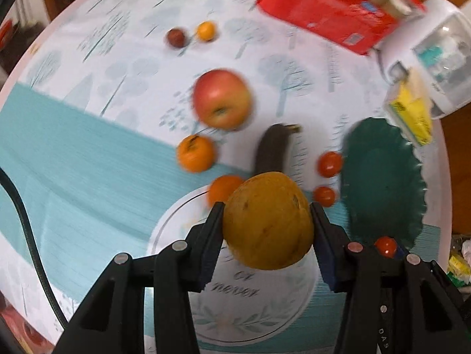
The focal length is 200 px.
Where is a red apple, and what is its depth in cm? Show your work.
Position in the image: (222, 99)
Edges: (192, 93), (252, 104)
Size in the image = sqrt((252 - 192)^2 + (104 - 93)^2) = 61 px
Actual size: about 6.4 cm
Depth = focal length * actual size / size in the image = 200 * 6.4 / 61 = 21.0 cm
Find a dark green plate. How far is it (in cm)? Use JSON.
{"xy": [382, 183], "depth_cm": 30.8}
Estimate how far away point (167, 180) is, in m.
0.205
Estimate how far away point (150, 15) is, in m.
0.260
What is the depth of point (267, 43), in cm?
32.2
